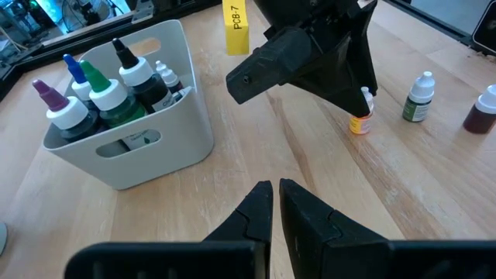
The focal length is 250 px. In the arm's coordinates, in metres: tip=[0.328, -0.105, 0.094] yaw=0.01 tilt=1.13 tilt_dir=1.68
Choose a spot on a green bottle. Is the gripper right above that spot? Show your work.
Green bottle: at (121, 109)
Spot straight below the gripper: (293, 266)
Offset right in the image ~ -0.130 m
Offset up in the image ~ 0.110 m
Image right, in the arm's axes = (cos(yaw), sin(yaw)) = (cos(0.01), sin(0.01)) = (1.000, 0.010)
Image up, in the arm's axes = (-sin(yaw), cos(yaw)) = (-0.010, 1.000)
Move = offset right * image right + offset up * image up = -0.130 * (1.000, 0.010) + 0.110 * (-0.010, 1.000) = (-0.131, 0.109) m
Target = tip + move = (0.328, -0.105) + (-0.131, 0.109) = (0.197, 0.004) m
Length of the move = sqrt((-0.131)**2 + 0.109**2) = 0.170 m
Lined up (within 0.02 m)? 0.170 >= 0.02, so no
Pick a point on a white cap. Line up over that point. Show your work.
White cap: at (67, 117)
Spot straight below the gripper: (293, 266)
Offset right in the image ~ -0.167 m
Offset up in the image ~ 0.096 m
Image right, in the arm's axes = (cos(yaw), sin(yaw)) = (cos(0.01), sin(0.01)) = (1.000, 0.010)
Image up, in the arm's axes = (-sin(yaw), cos(yaw)) = (-0.010, 1.000)
Move = offset right * image right + offset up * image up = -0.167 * (1.000, 0.010) + 0.096 * (-0.010, 1.000) = (-0.168, 0.094) m
Target = tip + move = (0.328, -0.105) + (-0.168, 0.094) = (0.160, -0.011) m
Length of the move = sqrt((-0.168)**2 + 0.094**2) = 0.193 m
Lined up to begin with (within 0.02 m)? 0.193 >= 0.02, so no
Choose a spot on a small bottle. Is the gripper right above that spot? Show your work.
Small bottle: at (421, 95)
Spot straight below the gripper: (293, 266)
Offset right in the image ~ 0.126 m
Offset up in the image ~ 0.118 m
Image right, in the arm's axes = (cos(yaw), sin(yaw)) = (cos(0.01), sin(0.01)) = (1.000, 0.010)
Image up, in the arm's axes = (-sin(yaw), cos(yaw)) = (-0.010, 1.000)
Move = offset right * image right + offset up * image up = 0.126 * (1.000, 0.010) + 0.118 * (-0.010, 1.000) = (0.125, 0.119) m
Target = tip + move = (0.328, -0.105) + (0.125, 0.119) = (0.453, 0.014) m
Length of the move = sqrt(0.125**2 + 0.119**2) = 0.173 m
Lined up (within 0.02 m)? 0.173 >= 0.02, so no
